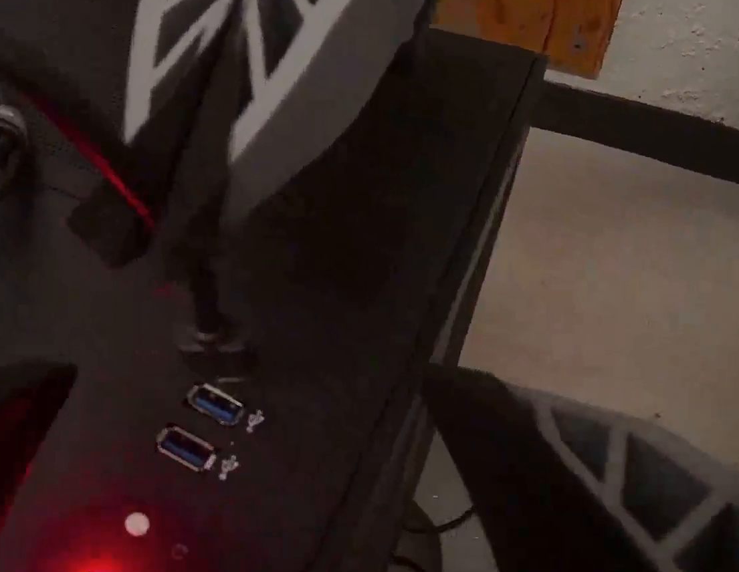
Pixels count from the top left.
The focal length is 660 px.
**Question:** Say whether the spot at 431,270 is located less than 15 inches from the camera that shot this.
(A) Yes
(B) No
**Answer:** A

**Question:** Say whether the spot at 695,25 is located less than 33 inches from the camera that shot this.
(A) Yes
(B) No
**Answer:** B

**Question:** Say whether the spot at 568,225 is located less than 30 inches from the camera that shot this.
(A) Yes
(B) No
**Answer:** B

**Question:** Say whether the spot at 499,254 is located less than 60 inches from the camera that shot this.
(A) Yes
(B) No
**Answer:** A

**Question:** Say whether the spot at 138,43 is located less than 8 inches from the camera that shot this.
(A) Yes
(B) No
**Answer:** A

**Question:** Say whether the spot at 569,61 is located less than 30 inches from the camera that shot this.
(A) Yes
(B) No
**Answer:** B

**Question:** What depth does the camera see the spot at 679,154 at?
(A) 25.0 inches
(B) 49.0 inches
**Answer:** B

